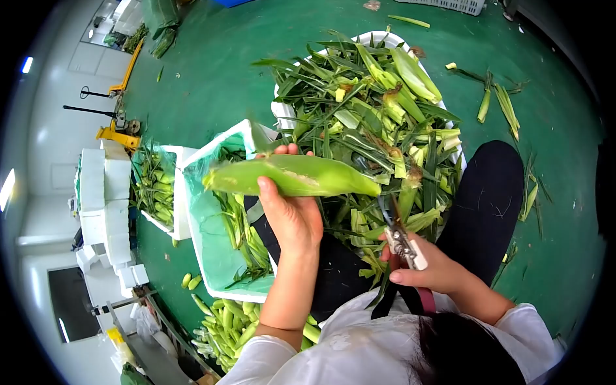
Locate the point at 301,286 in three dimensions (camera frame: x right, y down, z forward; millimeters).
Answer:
(-10, 147, 291)

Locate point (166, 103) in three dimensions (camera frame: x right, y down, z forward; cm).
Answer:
(-136.4, -85.7, 143.8)

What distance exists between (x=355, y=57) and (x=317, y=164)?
1.387ft

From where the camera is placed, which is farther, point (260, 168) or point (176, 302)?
point (176, 302)

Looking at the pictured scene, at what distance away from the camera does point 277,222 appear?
0.25m

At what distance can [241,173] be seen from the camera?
23.4 cm

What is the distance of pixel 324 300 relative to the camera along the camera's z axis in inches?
15.88

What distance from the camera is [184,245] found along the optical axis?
4.583 ft

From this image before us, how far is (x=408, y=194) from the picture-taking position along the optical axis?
15.21 inches

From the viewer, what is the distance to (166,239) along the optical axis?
4.855ft

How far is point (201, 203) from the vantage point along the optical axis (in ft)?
2.62

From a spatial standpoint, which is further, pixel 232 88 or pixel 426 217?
pixel 232 88

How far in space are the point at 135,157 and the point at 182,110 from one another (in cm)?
58.0

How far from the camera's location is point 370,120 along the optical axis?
1.413ft

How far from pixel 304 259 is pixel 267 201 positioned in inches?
4.13

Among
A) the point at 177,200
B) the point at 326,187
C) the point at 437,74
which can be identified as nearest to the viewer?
the point at 326,187

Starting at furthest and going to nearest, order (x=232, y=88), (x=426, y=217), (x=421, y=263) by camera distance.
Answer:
(x=232, y=88) > (x=426, y=217) > (x=421, y=263)

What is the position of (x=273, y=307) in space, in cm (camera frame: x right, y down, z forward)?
(-6.0, 20.2, 30.7)

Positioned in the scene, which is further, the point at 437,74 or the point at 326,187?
the point at 437,74

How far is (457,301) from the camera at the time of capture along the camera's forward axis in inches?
7.76

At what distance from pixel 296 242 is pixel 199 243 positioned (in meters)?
0.70

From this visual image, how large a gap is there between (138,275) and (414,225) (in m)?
3.10

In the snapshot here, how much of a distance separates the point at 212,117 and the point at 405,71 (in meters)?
1.15
